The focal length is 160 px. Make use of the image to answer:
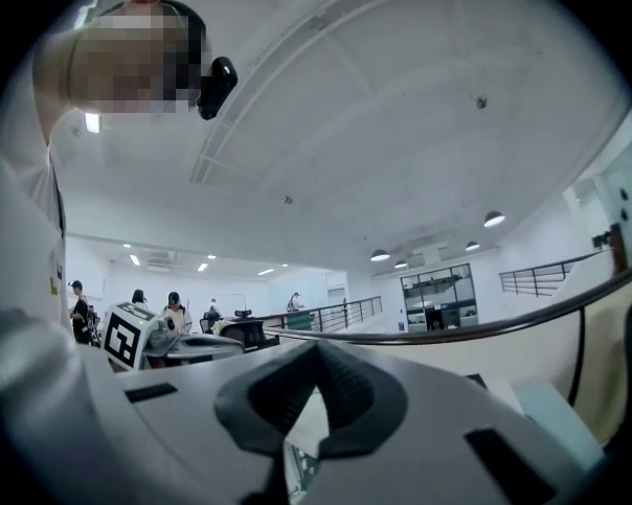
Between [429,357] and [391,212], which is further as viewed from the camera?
[391,212]

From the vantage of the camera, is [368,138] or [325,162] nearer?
[368,138]

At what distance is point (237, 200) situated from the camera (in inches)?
114.57

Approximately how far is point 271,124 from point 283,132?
0.698ft

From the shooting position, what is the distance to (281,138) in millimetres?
2167

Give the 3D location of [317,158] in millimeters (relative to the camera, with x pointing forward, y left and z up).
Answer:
(2624, -25, 1694)

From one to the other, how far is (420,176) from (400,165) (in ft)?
2.036

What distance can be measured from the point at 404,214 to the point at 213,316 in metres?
5.614

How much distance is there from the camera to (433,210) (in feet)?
13.048

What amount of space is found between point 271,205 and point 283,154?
125.9cm

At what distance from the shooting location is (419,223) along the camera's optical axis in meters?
4.616

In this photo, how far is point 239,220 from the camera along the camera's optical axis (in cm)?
288.7

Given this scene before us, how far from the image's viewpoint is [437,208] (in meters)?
3.873

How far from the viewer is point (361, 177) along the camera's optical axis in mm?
3084

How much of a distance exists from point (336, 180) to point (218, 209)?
239.9 cm

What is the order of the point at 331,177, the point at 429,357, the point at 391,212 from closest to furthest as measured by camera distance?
the point at 429,357 → the point at 331,177 → the point at 391,212

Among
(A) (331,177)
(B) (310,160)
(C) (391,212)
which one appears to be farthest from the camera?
(C) (391,212)

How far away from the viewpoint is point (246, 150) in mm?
2224

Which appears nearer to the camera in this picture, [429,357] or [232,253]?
[429,357]

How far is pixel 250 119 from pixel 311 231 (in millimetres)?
2853

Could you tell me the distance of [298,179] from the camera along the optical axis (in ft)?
10.074

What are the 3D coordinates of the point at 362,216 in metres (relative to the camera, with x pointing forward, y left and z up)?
(4.382, -1.329, 1.027)

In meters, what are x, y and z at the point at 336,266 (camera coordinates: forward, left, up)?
(4.719, -0.617, -0.411)
